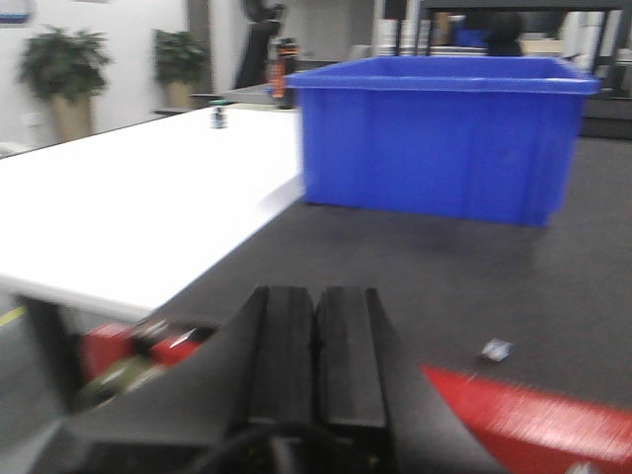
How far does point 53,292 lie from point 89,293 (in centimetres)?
5.0

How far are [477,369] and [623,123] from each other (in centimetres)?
98.6

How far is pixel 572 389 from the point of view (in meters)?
0.33

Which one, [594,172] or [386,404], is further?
[594,172]

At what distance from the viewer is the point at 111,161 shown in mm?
992

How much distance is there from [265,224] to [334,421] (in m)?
0.57

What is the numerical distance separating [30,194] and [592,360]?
0.84 metres

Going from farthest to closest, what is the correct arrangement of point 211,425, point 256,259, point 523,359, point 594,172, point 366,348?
point 594,172 > point 256,259 > point 523,359 > point 366,348 > point 211,425

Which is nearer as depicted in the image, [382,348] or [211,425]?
[211,425]

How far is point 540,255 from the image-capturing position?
524 millimetres

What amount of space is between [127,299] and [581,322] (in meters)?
0.42

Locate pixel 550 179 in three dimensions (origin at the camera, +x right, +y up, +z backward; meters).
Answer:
(0.271, 0.040, -0.540)

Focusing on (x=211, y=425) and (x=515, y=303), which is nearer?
(x=211, y=425)

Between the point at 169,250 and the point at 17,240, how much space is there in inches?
9.83

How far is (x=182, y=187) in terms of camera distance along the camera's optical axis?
33.08 inches

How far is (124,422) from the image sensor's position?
2.53 inches

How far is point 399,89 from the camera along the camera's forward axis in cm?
55.2

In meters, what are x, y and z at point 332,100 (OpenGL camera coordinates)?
(0.034, 0.143, -0.606)

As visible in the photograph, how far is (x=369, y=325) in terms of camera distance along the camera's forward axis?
101mm

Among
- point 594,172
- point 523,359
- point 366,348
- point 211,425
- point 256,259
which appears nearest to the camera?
point 211,425

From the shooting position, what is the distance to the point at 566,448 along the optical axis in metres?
0.27

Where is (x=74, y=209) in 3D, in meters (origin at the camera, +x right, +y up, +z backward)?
(-0.361, 0.009, -0.769)

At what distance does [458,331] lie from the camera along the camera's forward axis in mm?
390
